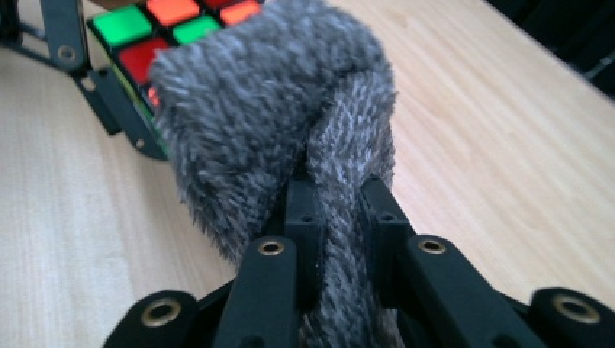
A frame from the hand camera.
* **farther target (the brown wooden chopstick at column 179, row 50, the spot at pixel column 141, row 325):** brown wooden chopstick not visible
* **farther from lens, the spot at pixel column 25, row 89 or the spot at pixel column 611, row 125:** spot at pixel column 611, row 125
